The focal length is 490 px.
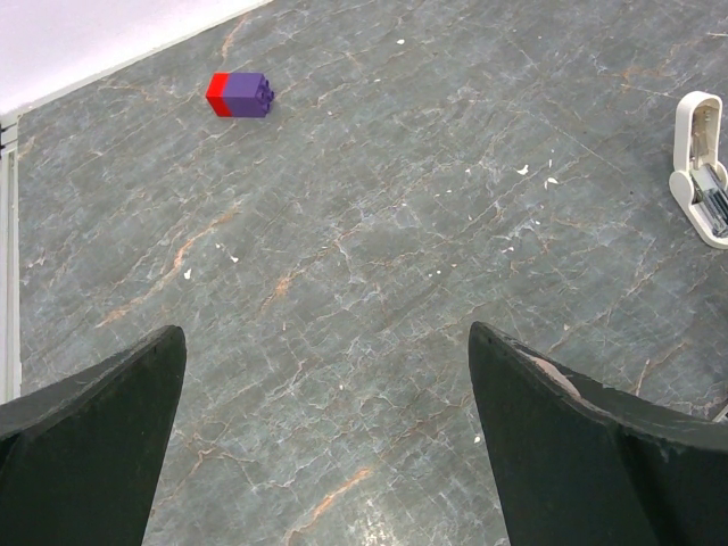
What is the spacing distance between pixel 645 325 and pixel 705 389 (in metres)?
0.053

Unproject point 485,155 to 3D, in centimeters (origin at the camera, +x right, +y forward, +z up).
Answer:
(10.6, 44.4, 10.4)

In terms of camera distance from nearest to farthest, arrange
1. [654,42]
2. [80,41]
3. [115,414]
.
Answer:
[115,414]
[654,42]
[80,41]

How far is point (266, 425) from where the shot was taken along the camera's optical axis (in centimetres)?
38.1

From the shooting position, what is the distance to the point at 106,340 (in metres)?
0.437

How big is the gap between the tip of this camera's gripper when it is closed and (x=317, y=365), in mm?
252

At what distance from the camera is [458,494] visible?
0.340 meters

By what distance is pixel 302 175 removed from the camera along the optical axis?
1.545 ft

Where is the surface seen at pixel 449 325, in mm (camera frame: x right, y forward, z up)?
(66, 388, -41)

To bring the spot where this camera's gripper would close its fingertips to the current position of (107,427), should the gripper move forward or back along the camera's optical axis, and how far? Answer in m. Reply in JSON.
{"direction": "back", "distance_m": 0.056}

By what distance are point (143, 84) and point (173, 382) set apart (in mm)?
545

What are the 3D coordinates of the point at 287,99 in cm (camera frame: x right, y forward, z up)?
(-8.2, 51.4, 18.3)

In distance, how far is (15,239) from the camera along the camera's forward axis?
51.1 cm

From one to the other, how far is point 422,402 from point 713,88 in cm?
36.0

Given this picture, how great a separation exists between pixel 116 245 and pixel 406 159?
11.76 inches

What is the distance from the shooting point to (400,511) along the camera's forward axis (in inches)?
13.45

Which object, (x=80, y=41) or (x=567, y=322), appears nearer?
(x=567, y=322)

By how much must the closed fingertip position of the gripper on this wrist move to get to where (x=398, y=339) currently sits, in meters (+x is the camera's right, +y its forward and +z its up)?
(0.039, 0.242, -0.033)

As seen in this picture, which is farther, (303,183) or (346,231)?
(303,183)

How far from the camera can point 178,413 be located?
0.397 meters

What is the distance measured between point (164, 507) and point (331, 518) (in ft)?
0.438

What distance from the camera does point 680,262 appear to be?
37.7cm

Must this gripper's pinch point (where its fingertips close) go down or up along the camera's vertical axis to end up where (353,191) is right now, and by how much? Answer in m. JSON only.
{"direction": "up", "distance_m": 0.094}

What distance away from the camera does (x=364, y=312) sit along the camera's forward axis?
404 mm

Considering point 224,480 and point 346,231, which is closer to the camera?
point 224,480

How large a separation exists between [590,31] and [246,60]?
0.356 meters

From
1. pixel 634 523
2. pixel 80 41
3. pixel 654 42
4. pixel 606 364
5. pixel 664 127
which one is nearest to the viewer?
pixel 634 523
